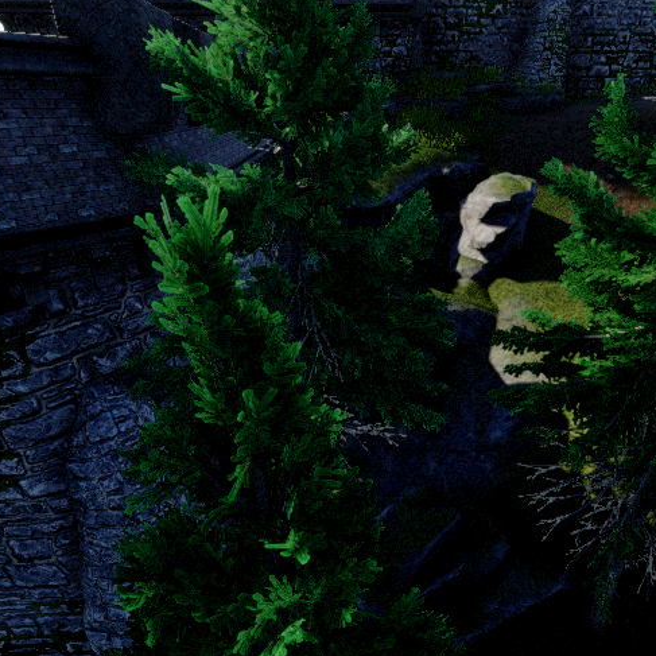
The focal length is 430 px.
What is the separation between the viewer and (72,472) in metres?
8.92

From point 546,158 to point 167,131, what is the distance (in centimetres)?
1501

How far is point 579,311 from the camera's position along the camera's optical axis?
11306mm

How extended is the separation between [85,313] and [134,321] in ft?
2.94

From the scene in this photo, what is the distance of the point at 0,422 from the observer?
8.10 m

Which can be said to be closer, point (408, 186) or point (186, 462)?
point (186, 462)

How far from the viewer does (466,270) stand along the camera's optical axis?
13458 millimetres

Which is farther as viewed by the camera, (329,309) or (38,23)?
(38,23)

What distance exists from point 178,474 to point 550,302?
1143 cm

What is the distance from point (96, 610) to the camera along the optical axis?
1007 cm

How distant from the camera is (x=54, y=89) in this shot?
21.2 feet

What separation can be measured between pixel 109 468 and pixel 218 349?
6883 mm

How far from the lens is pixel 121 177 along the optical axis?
746cm

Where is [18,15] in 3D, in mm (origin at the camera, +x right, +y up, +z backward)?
(-14646, 14905, -21257)

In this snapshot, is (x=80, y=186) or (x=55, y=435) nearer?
(x=80, y=186)

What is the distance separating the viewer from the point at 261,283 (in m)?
7.11

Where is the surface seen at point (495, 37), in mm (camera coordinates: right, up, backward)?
(9443, 16385, -23119)

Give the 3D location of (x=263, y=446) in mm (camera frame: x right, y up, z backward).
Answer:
(-483, -907, -3391)

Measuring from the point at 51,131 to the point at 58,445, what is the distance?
5.67 meters

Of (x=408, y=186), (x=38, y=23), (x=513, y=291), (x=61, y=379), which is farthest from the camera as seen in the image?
(x=38, y=23)

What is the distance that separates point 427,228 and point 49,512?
933 centimetres

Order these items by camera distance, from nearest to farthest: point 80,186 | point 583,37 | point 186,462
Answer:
point 186,462, point 80,186, point 583,37

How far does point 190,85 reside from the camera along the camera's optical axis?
561 cm
